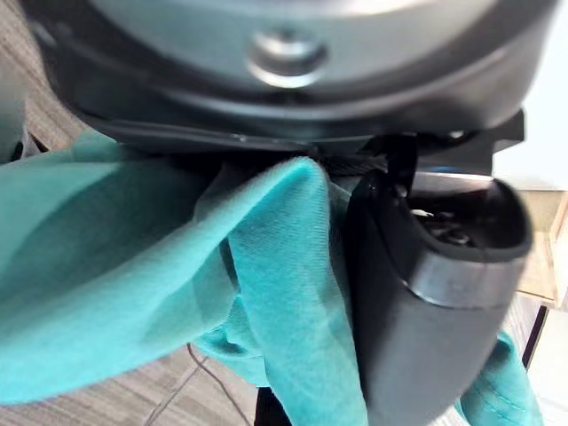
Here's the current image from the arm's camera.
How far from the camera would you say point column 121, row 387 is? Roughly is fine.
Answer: I'd estimate 60 cm.
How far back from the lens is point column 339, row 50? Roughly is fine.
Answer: 4 cm, roughly.
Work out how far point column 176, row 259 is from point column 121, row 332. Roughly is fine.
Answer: Just about 2 cm.
